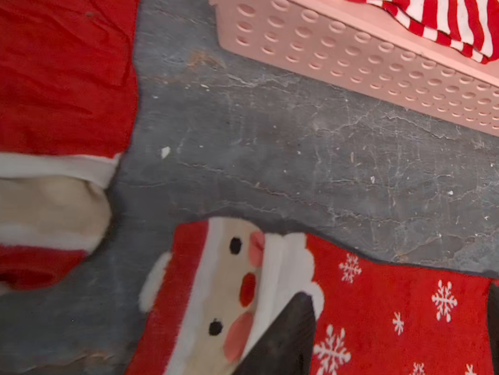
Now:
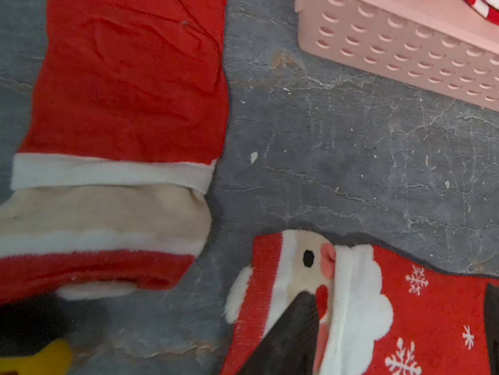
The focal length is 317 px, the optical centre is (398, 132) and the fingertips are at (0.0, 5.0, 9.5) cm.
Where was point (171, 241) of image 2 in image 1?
[58, 235]
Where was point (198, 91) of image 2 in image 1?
[102, 83]
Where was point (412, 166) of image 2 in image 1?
[336, 162]
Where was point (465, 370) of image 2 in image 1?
[395, 356]
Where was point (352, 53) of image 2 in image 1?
[273, 51]
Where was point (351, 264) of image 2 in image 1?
[281, 252]
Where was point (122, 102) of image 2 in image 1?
[7, 91]
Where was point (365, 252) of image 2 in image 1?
[297, 240]
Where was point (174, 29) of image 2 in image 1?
[76, 19]
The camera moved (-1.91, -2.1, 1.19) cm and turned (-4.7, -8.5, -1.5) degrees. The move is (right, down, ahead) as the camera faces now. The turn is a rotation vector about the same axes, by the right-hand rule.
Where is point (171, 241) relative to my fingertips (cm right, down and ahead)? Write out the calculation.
In image 1: (58, 235)
Lens distortion: small
Corrected for the turn = (58, 235) rotated by (4.7, 8.5, 1.5) degrees = (149, 189)
Shift in y = 189 - 241 = -52 px
Pixels from centre = 189 - 132 = 57 px
Depth = (focal length * move down - pixels from centre * move ahead) / shift = (317 * (-2.1) - 57 * 1.19) / (-52) = (-665.7 - 67.83) / (-52) = -733.53 / (-52) = 14.1 cm
Right of the camera: about -10.1 cm
Down from the camera: about 4.6 cm
Offset = (right, down, depth) - fingertips = (-10.1, 4.6, 14.1) - (0.0, 5.0, 9.5) = (-10.1, -0.4, 4.6) cm
Between the fingers? no
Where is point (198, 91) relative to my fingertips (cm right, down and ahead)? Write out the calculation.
In image 1: (102, 83)
Lens distortion: small
Corrected for the turn = (102, 83) rotated by (4.7, 8.5, 1.5) degrees = (178, 57)
Shift in y = 57 - 91 = -34 px
Pixels from centre = 57 - 132 = -75 px
Depth = (focal length * move down - pixels from centre * move ahead) / shift = (317 * (-2.1) - (-75) * 1.19) / (-34) = (-665.7 - (-89.25)) / (-34) = -576.45 / (-34) = 17.0 cm
Right of the camera = (x - centre x) * depth / focal length = (198 - 398) * 17.0 / 317 = -10.7 cm
Down from the camera = (y - centre y) * depth / focal length = (91 - 132) * 17.0 / 317 = -2.2 cm
Offset = (right, down, depth) - fingertips = (-10.7, -2.2, 17.0) - (0.0, 5.0, 9.5) = (-10.7, -7.2, 7.5) cm
Between the fingers? no
